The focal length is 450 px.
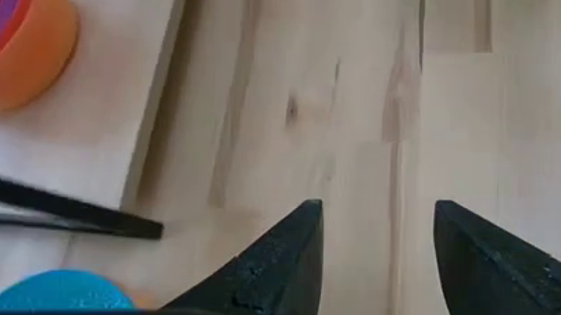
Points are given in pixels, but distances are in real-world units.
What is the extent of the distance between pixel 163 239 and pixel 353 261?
12.3cm

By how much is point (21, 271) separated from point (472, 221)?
32.1cm

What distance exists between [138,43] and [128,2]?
0.118 ft

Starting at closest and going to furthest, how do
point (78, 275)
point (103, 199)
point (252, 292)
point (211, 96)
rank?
point (252, 292) → point (78, 275) → point (103, 199) → point (211, 96)

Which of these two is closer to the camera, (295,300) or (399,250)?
(295,300)

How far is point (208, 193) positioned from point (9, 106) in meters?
0.130

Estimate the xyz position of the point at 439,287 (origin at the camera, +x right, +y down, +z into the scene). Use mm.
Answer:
(87, 72, 239)

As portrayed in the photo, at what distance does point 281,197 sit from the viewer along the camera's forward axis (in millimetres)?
283

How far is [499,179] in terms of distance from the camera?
0.246m

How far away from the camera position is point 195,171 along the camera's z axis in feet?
1.007

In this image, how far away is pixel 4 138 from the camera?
0.303 metres

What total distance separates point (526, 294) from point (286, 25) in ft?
0.942

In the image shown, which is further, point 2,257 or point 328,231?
point 2,257

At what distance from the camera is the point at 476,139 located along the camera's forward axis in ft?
0.841

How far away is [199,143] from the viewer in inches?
12.33

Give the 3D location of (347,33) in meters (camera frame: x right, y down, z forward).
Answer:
(0.047, -0.085, 0.305)

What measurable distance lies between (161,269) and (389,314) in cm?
14.2

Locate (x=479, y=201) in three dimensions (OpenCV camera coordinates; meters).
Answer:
(0.114, 0.026, 0.246)

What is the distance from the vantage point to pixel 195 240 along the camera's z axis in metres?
0.292

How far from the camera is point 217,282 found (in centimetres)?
6.8

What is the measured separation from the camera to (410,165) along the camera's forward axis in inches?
10.41

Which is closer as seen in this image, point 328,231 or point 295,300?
point 295,300

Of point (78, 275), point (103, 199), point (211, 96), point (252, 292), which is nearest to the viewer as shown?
point (252, 292)
